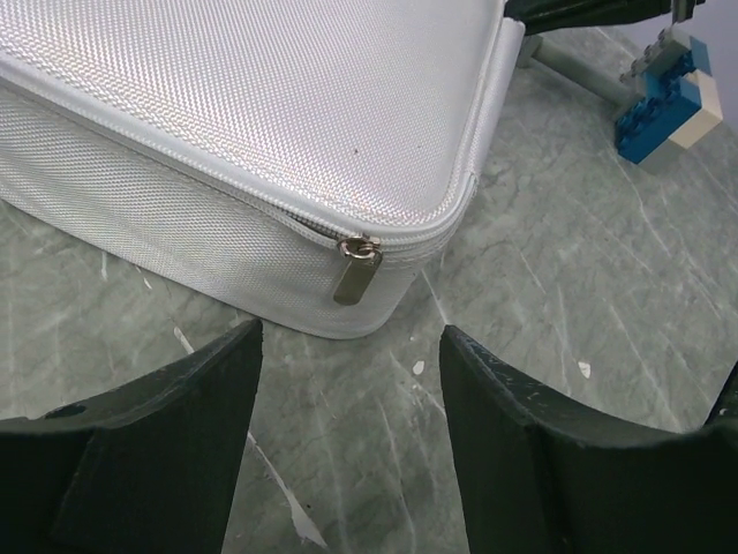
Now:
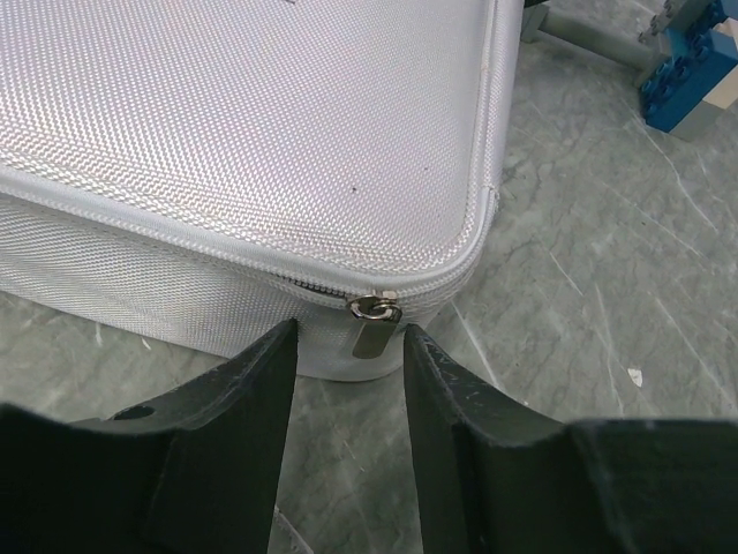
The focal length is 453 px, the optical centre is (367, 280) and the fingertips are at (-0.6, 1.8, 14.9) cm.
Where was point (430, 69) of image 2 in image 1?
[434, 69]
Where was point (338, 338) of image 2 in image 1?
[323, 285]
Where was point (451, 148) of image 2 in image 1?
[443, 135]
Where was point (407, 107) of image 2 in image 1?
[410, 95]
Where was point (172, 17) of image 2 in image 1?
out of view
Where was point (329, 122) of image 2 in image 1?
[336, 92]
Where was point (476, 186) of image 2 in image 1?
[460, 169]
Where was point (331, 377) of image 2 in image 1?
[314, 333]
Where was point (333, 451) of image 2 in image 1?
[309, 398]
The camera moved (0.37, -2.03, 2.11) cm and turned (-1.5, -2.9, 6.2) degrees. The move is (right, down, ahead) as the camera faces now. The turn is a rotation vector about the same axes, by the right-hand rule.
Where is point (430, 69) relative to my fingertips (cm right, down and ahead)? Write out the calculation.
Match in image 1: (434, 69)
Lens distortion: small
With the camera's turn undone = (434, 69) rotated by (1.5, 2.9, -6.2) degrees = (434, 45)
Shift in y = 45 - 69 = -24 px
Pixels from centre = 45 - 280 = -235 px
Depth = (focal length * move down - pixels from centre * move ahead) / shift = (453 * (-2.03) - (-235) * 2.11) / (-24) = (-919.59 - (-495.85)) / (-24) = -423.74 / (-24) = 17.7 cm
Right of the camera = (x - centre x) * depth / focal length = (430 - 367) * 17.7 / 453 = 2.5 cm
Down from the camera = (y - centre y) * depth / focal length = (69 - 280) * 17.7 / 453 = -8.2 cm
Offset = (right, down, depth) - fingertips = (2.5, -8.2, 17.7) - (-0.6, 1.8, 14.9) = (3.1, -10.0, 2.8) cm
Between the fingers? no
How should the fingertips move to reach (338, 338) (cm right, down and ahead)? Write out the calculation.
Match in image 1: (323, 285)
Lens distortion: small
With the camera's turn undone = (323, 285) rotated by (1.5, 2.9, -6.2) degrees = (346, 277)
Shift in y = 277 - 338 = -61 px
Pixels from centre = 277 - 280 = -3 px
Depth = (focal length * move down - pixels from centre * move ahead) / shift = (453 * (-2.03) - (-3) * 2.11) / (-61) = (-919.59 - (-6.33)) / (-61) = -913.26 / (-61) = 15.0 cm
Right of the camera = (x - centre x) * depth / focal length = (338 - 367) * 15.0 / 453 = -1.0 cm
Down from the camera = (y - centre y) * depth / focal length = (338 - 280) * 15.0 / 453 = 1.9 cm
Offset = (right, down, depth) - fingertips = (-1.0, 1.9, 15.0) - (-0.6, 1.8, 14.9) = (-0.4, 0.1, 0.1) cm
Between the fingers? yes
